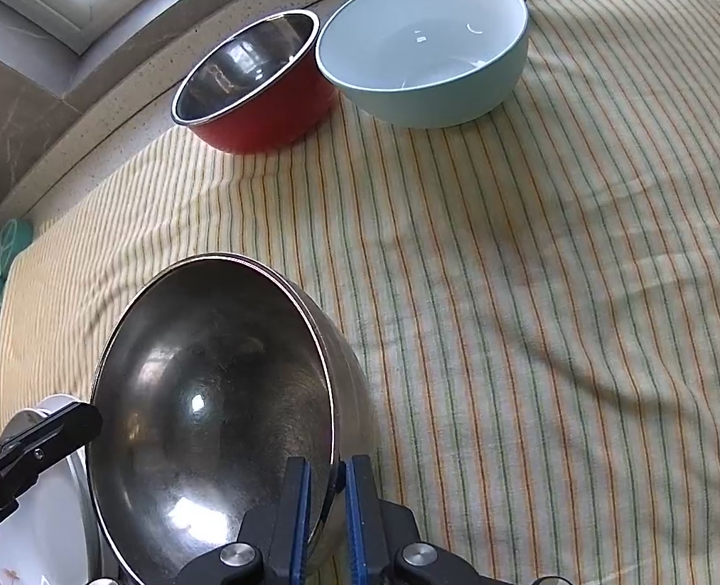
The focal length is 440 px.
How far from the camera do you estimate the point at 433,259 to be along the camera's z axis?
210mm

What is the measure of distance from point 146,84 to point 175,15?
3.79 inches

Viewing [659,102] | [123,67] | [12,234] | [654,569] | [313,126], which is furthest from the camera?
[12,234]

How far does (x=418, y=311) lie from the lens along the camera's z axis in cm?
20.5

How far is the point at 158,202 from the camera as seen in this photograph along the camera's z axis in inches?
12.54

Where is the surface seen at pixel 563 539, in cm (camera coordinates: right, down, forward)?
(8.7, 9.7, 14.6)

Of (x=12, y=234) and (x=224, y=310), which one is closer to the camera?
(x=224, y=310)

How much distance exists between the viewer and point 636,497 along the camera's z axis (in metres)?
0.140

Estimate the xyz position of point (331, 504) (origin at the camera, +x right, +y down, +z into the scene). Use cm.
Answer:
(-0.7, 5.9, 11.2)

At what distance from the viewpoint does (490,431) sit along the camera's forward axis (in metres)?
0.173

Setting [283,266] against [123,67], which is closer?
[283,266]

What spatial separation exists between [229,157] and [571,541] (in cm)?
31.0

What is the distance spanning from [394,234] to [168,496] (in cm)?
16.5

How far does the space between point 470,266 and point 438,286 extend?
0.018m

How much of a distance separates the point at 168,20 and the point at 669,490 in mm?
565

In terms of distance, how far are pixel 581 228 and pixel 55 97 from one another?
22.59 inches

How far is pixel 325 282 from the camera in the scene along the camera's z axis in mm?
229

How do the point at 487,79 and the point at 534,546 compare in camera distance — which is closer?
the point at 534,546

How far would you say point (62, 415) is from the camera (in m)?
0.159

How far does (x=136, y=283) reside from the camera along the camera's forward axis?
295 millimetres

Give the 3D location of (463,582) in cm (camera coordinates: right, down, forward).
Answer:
(2.0, 5.2, 6.6)

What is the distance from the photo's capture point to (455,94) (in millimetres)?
175

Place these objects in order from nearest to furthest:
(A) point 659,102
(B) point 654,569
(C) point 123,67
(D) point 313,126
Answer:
1. (B) point 654,569
2. (A) point 659,102
3. (D) point 313,126
4. (C) point 123,67
